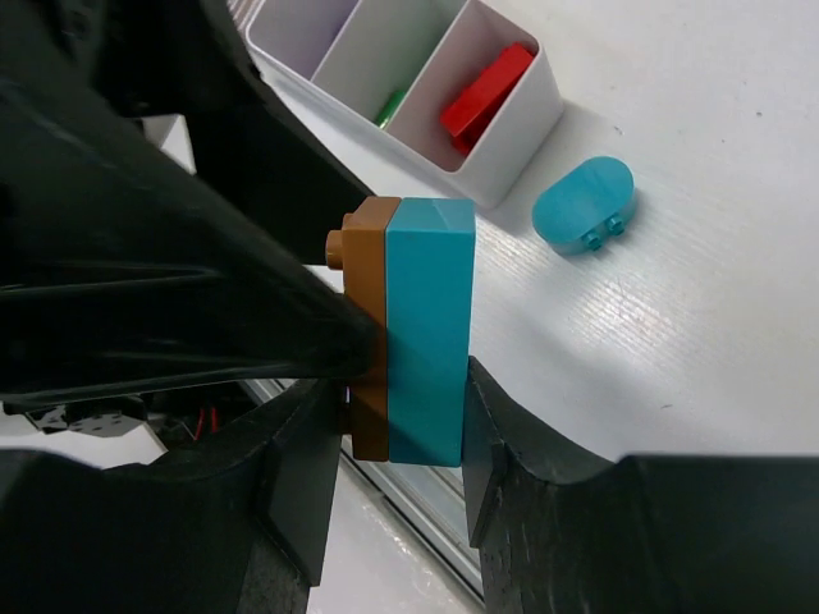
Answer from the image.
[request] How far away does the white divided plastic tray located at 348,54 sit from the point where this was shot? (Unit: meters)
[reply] 0.306 meters
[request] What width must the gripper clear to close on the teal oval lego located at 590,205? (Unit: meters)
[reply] 0.060 meters
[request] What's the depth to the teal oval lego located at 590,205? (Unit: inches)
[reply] 11.6 inches
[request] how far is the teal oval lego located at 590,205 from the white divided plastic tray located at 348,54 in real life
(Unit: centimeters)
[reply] 17.3 centimeters
